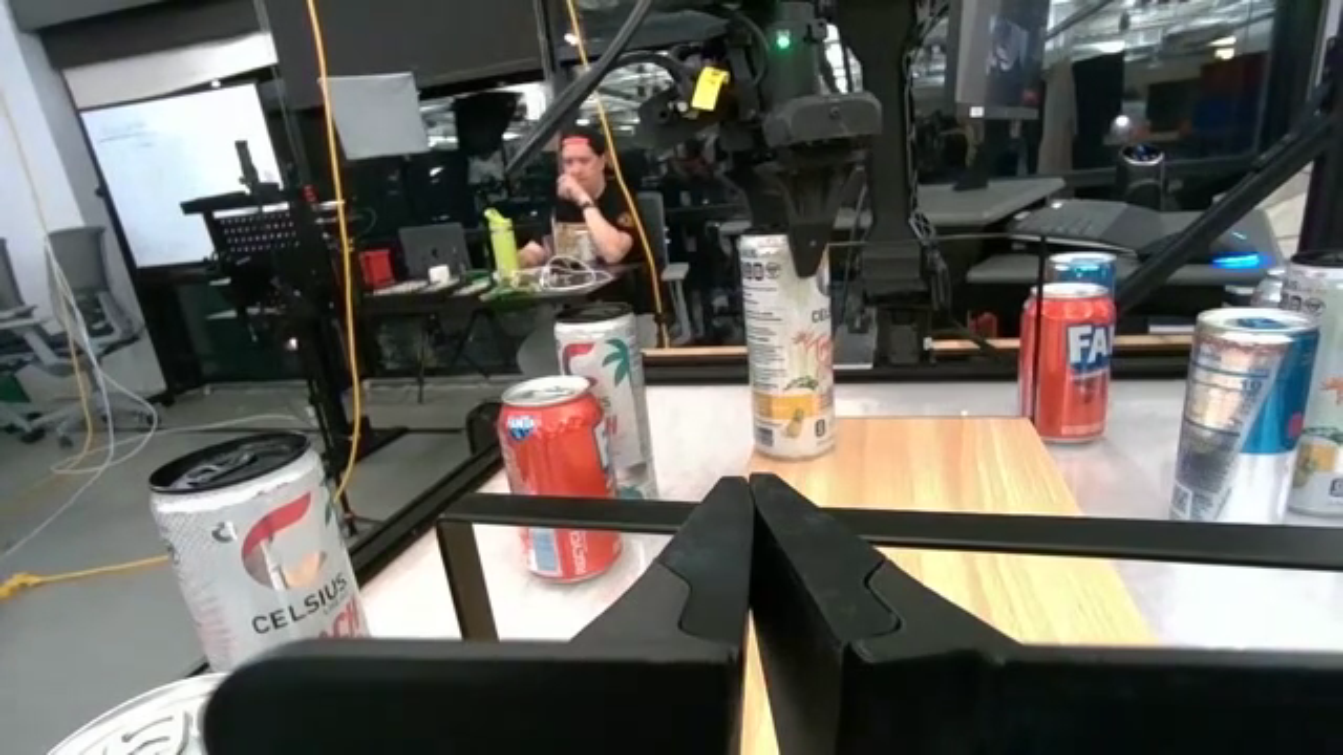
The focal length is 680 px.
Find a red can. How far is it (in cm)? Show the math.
Position in the image: (1064, 397)
Edges: (1062, 442), (1070, 285)
Span in pixels = √((1070 - 1062)² + (442 - 285)²) = 157 px
Real span ≈ 12.6 cm
Depth = focal length × real span / span in pixels = 680 × 12.6 / 157 = 54.6 cm
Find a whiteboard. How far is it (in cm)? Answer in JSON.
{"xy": [160, 139], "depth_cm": 382.0}
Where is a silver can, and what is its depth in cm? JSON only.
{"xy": [244, 512], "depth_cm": 23.0}
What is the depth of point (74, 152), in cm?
397.2
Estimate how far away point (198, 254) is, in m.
4.02
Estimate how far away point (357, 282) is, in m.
2.51
